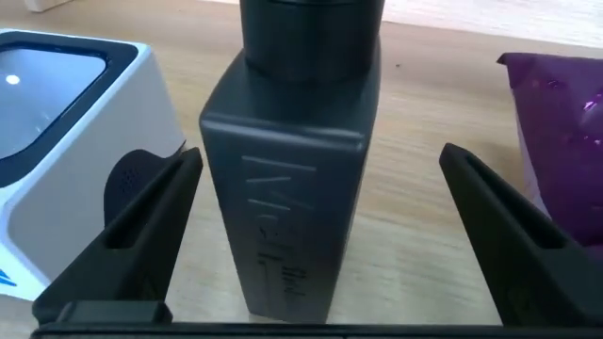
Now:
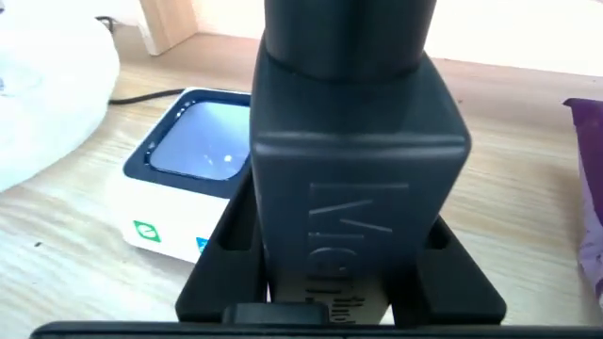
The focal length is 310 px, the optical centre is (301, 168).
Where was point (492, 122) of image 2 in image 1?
[433, 91]
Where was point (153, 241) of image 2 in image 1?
out of view
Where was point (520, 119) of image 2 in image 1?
[464, 87]
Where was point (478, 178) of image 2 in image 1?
[410, 153]
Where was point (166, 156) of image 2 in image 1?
out of view
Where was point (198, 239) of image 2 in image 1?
out of view
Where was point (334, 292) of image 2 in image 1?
on the gripper
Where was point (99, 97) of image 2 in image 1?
out of view
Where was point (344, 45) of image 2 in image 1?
on the gripper
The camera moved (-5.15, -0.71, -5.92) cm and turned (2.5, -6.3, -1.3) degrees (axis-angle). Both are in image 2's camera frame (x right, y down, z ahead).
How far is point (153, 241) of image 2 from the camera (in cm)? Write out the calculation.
Same point in image 1: out of view, so can't triangulate
Depth by eye ~ 19.6 cm
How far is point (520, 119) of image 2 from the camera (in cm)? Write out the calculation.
Same point in image 1: (464, 87)
Lens distortion: small
Corrected for the turn = (464, 87) rotated by (-2.5, 6.3, 1.3) degrees = (510, 101)
Shift in y = 101 - 119 = -18 px
Pixels from centre = 101 - 168 = -67 px
Depth = (focal length * move down - pixels from centre * move ahead) / shift = (310 * (-0.71) - (-67) * (-5.92)) / (-18) = (-220.1 - 396.64) / (-18) = -616.74 / (-18) = 34.3 cm
